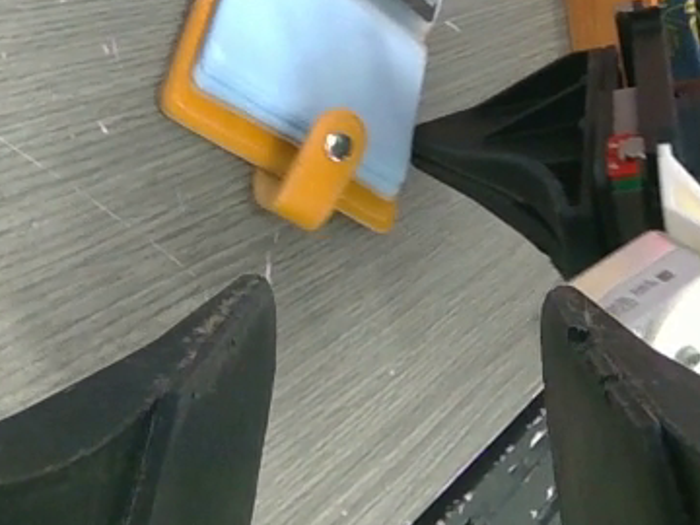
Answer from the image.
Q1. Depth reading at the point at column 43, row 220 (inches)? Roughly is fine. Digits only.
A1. 9

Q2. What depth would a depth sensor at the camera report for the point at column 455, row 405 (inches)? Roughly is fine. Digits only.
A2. 14

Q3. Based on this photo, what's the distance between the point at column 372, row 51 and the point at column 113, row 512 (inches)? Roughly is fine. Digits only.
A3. 10

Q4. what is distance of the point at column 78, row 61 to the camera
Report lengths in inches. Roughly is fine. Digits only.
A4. 9

